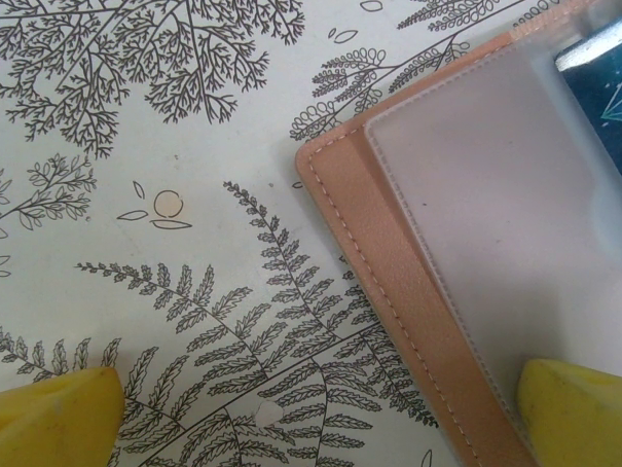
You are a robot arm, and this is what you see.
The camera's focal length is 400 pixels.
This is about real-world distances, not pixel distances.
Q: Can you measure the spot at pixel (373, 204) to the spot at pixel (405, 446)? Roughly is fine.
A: Best guess: 6 cm.
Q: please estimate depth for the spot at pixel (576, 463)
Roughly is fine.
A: Around 7 cm.
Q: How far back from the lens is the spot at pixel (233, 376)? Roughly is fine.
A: It's about 10 cm away.
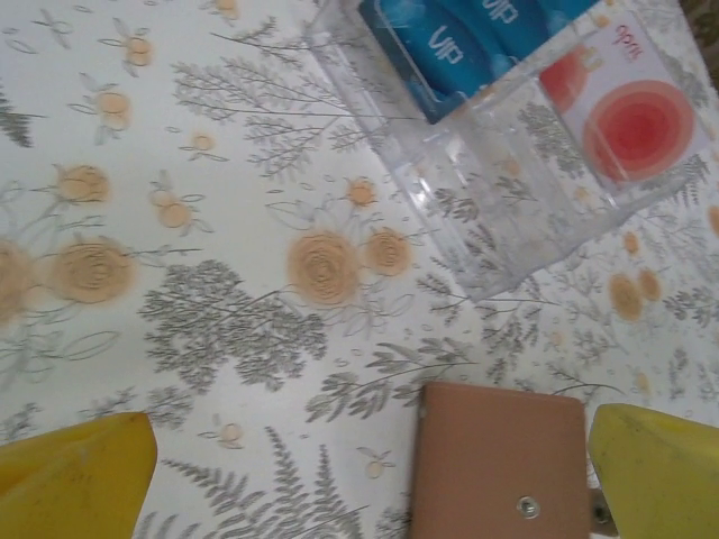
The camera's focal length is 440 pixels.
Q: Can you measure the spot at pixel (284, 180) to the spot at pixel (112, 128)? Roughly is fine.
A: Best guess: 8 cm.
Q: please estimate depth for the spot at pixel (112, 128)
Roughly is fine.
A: Around 20 cm.
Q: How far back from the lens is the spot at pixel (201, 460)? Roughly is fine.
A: It's about 18 cm away.
